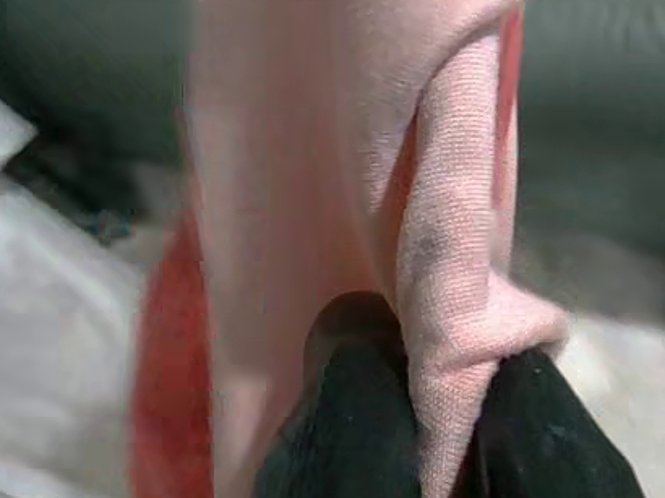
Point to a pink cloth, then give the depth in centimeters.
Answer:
(450, 287), 6.3 cm
